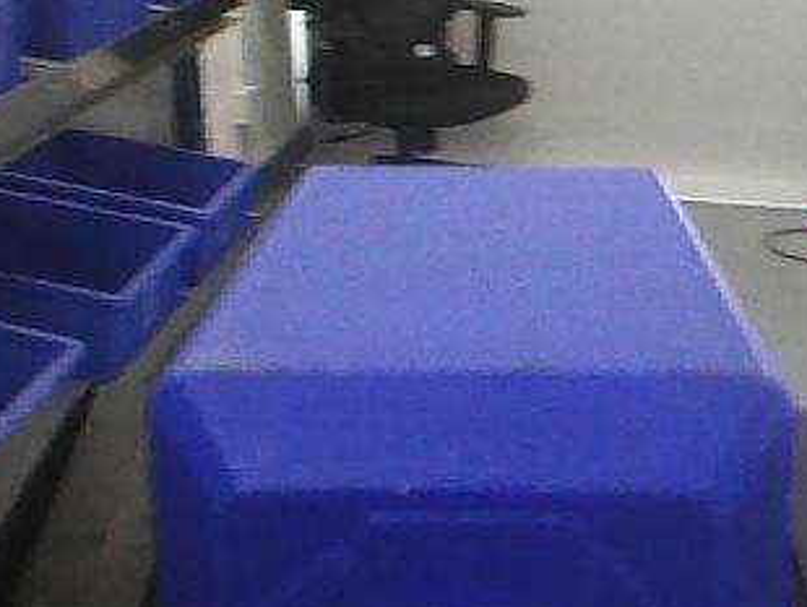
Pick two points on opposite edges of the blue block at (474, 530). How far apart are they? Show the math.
True span ≈ 4.1 cm
Opposite edges: (154, 530), (790, 530)
Span in the image = 790 - 154 = 636 px
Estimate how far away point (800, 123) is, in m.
4.228
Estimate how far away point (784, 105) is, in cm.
422.2
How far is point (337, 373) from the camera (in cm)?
8.5
